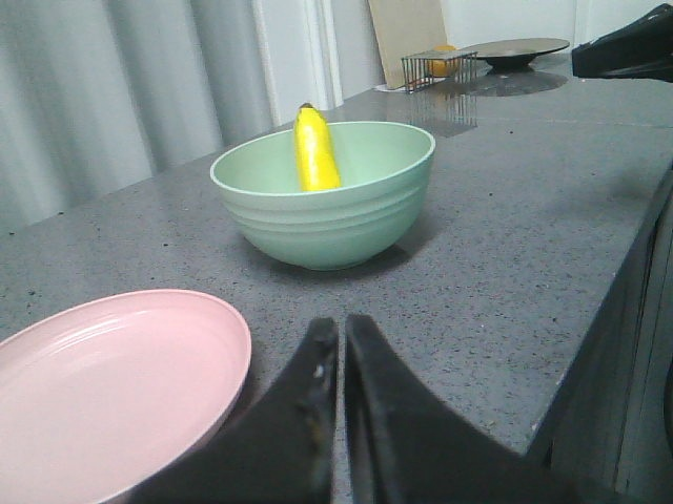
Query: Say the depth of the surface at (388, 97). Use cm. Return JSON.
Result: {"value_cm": 108.5}
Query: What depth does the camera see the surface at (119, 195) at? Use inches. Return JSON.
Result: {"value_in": 27.0}
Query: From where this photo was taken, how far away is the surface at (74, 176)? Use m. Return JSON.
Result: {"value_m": 0.709}
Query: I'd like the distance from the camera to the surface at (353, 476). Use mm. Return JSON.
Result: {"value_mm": 100}
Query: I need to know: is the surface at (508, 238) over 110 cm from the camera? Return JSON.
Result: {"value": false}
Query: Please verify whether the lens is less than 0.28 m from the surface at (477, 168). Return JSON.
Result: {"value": false}
